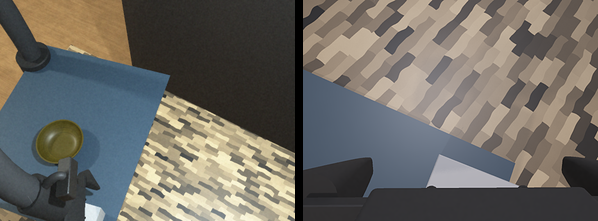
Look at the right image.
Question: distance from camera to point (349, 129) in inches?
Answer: 7.6 inches.

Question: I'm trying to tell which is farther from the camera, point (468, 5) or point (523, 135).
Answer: Point (468, 5).

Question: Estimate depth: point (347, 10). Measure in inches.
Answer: 9.1 inches.

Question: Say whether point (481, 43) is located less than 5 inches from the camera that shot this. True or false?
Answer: False.

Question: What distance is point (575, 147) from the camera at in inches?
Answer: 8.3 inches.

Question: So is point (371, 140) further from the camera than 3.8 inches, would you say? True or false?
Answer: True.

